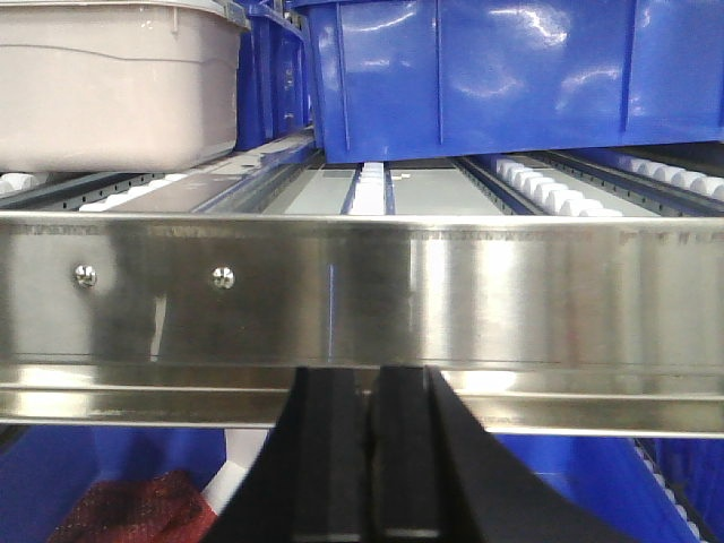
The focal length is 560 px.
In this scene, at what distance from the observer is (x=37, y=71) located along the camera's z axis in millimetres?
465

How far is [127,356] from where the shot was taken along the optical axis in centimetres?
24.1

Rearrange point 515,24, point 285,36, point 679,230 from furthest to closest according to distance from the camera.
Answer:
point 285,36
point 515,24
point 679,230

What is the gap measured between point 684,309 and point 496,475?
0.185m

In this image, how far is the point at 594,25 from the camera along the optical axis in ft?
1.794

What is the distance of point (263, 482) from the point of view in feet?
0.258

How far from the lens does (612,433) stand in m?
0.245

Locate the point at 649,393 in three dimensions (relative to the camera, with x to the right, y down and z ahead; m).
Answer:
(0.121, 0.059, 0.239)

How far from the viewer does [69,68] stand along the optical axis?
0.462 meters

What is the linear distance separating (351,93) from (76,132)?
25.9 cm

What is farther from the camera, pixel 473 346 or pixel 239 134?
pixel 239 134

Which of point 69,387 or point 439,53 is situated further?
point 439,53

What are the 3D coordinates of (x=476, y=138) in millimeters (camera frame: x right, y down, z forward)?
(120, -120, 591)

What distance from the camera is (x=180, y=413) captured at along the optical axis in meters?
0.248

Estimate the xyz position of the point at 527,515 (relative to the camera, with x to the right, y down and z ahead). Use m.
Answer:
(0.019, 0.031, 0.067)

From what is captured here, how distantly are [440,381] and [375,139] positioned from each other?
510mm

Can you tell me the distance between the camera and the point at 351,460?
0.082 m

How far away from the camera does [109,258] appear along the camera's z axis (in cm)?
22.7

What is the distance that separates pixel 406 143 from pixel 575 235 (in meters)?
0.395

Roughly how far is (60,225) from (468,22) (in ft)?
1.474

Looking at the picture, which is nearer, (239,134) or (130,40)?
(130,40)

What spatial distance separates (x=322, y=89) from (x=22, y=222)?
0.399 m

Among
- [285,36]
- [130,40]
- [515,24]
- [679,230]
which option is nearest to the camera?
[679,230]
